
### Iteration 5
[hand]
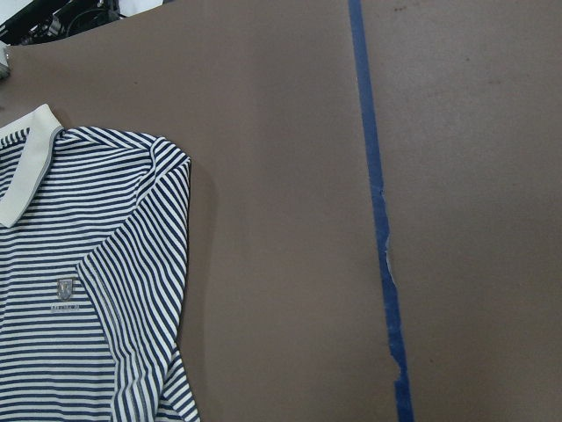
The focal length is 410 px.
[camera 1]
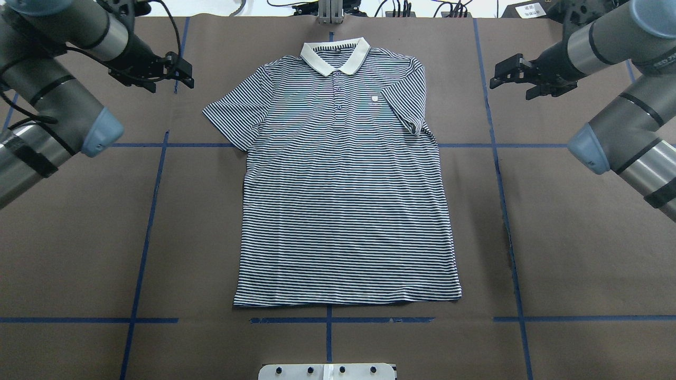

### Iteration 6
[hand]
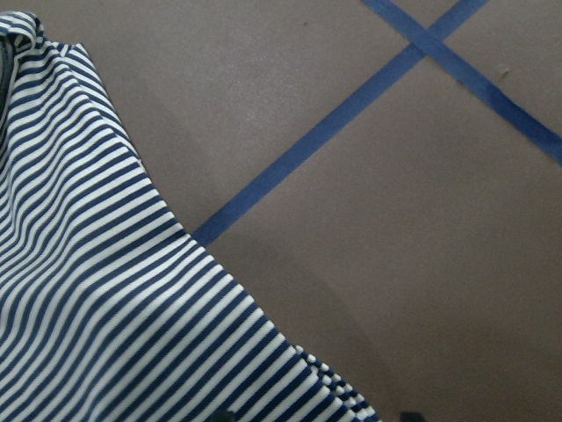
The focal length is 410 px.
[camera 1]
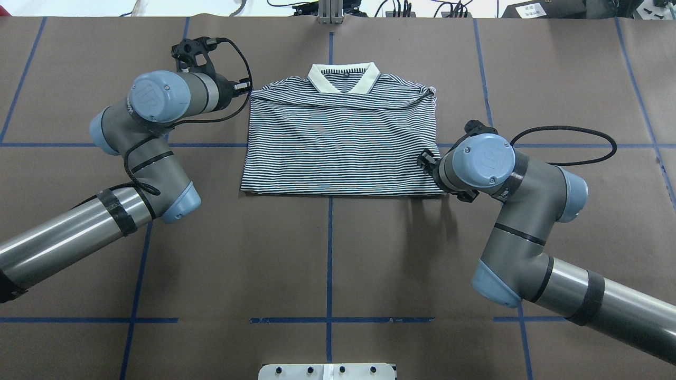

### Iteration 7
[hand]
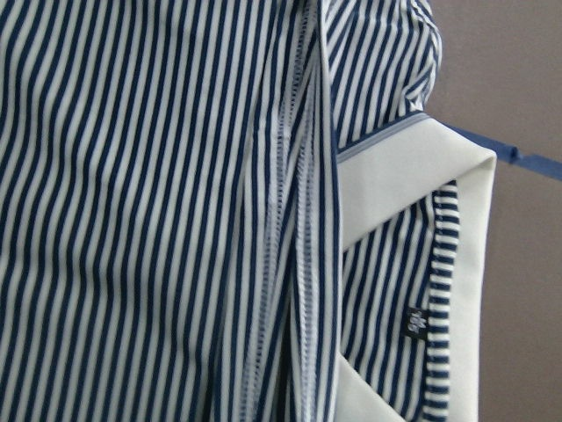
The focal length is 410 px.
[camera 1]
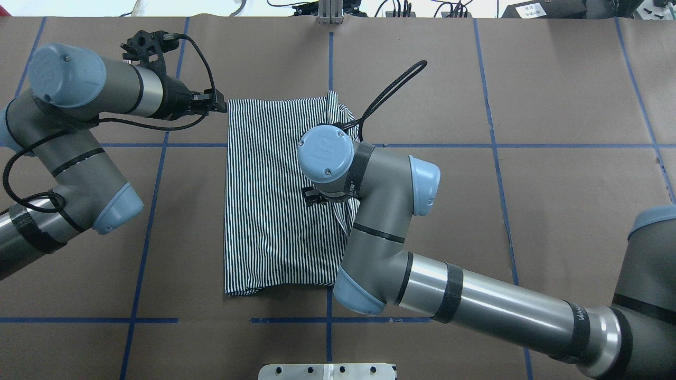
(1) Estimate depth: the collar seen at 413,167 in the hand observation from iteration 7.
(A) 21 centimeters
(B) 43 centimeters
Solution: (A)
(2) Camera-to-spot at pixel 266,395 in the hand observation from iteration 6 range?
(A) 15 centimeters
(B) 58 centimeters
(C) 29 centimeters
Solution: (A)
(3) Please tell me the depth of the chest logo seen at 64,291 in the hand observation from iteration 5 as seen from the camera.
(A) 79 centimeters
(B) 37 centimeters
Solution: (B)
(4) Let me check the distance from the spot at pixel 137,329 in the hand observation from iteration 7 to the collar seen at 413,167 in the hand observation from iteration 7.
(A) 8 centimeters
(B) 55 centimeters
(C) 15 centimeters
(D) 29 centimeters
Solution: (C)
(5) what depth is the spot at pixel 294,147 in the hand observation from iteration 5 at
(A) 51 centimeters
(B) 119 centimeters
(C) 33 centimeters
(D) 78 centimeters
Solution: (C)
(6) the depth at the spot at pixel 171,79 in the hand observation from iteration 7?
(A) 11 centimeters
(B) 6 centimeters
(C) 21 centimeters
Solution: (C)
